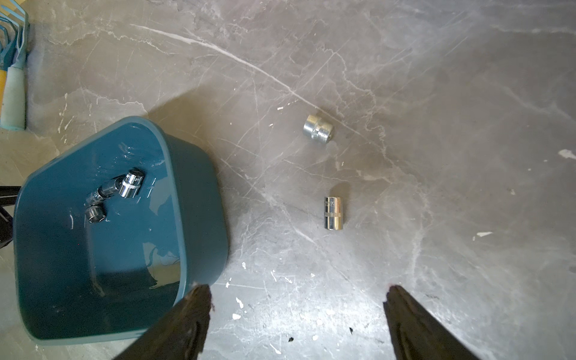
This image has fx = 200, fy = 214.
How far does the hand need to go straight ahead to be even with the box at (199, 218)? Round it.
It's 7 centimeters.
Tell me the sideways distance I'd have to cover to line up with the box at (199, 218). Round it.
8 centimeters to the left, roughly.
